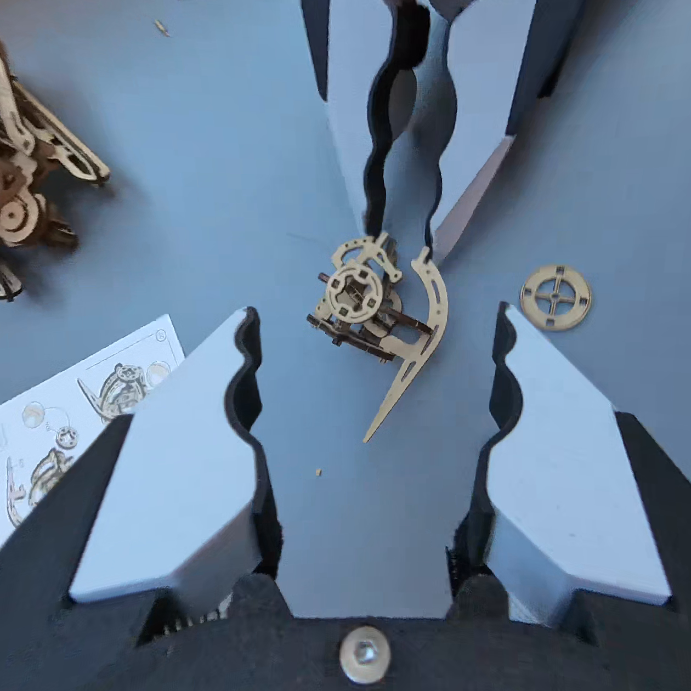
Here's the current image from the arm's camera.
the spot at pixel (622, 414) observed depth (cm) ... 8.4
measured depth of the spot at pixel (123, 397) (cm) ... 24.9
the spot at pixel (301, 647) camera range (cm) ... 5.1
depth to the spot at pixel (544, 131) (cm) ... 19.9
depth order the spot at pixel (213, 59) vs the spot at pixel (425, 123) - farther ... spot at pixel (213, 59)
